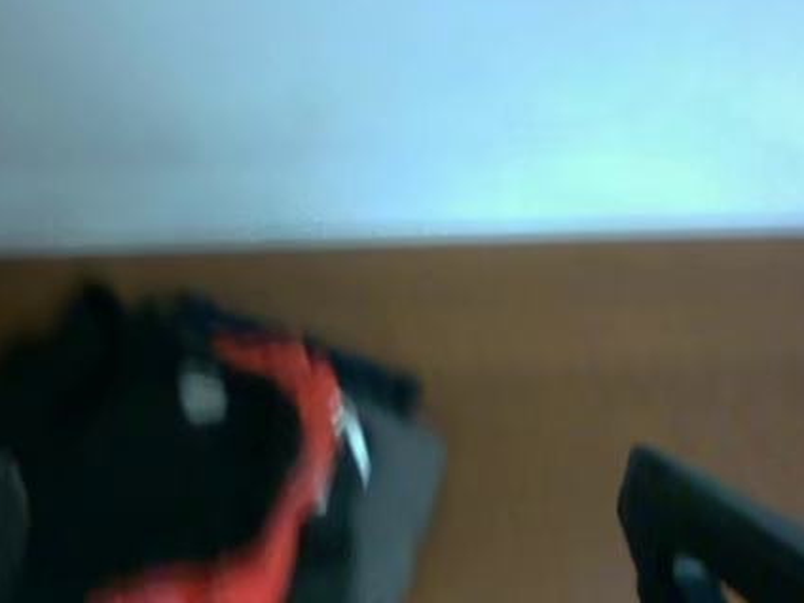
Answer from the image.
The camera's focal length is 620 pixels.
With the camera unmoved, the horizontal direction the small white tag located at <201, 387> must move in to be centred is right.
For it to be horizontally centred in the picture, the dark cloth located at <156, 488> would have to travel to the right.
Along the image's vertical axis, the dark cloth located at <156, 488> is displaced from the small white tag in this direction: down.
